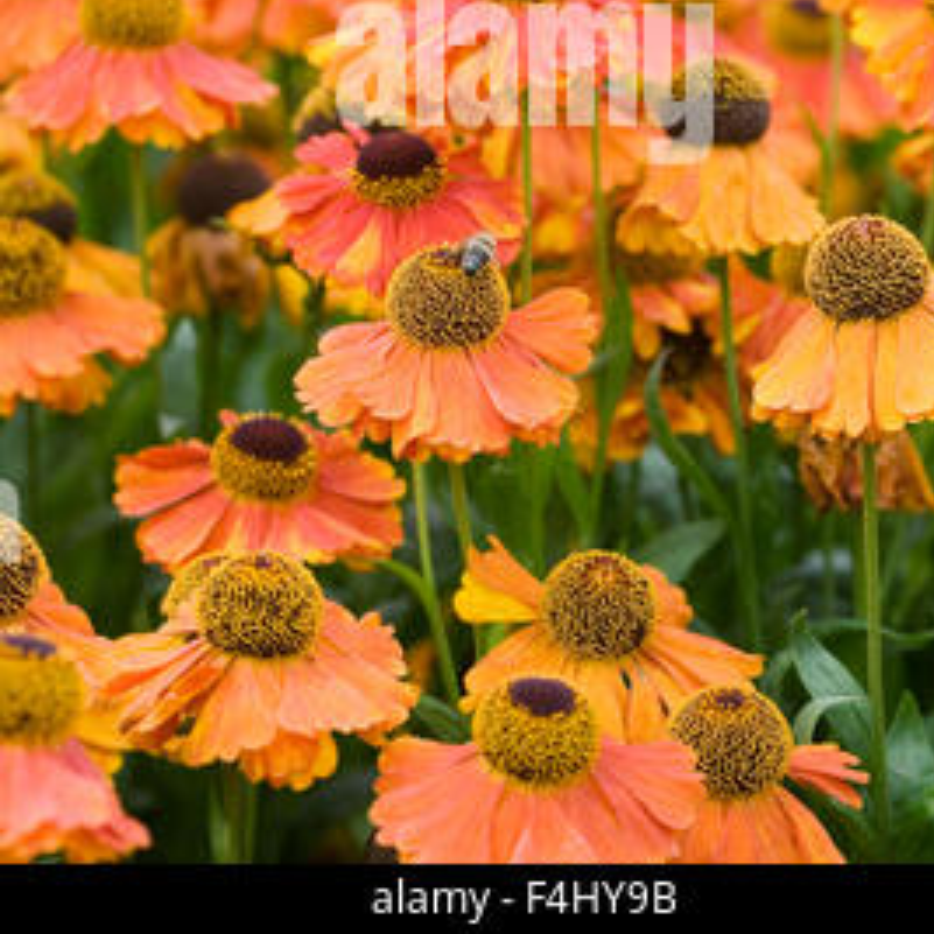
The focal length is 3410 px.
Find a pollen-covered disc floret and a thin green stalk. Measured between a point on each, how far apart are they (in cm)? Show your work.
Pollen-covered disc floret: at (536, 732), depth: about 52.3 cm
Thin green stalk: at (876, 638), depth: about 56.1 cm
Gap across the image: about 5.7 cm
Depth gap = 56.1 - 52.3 = 3.8 cm
Total distance = sqrt(gap across the image^2 + depth gap^2) = sqrt(5.7^2 + 3.8^2) = 6.9 cm
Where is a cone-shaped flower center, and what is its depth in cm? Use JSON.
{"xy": [260, 606], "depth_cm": 54.3}
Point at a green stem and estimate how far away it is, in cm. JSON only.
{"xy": [739, 467], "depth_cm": 63.1}
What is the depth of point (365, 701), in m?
0.537
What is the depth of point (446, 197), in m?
0.623
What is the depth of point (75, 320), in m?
0.649
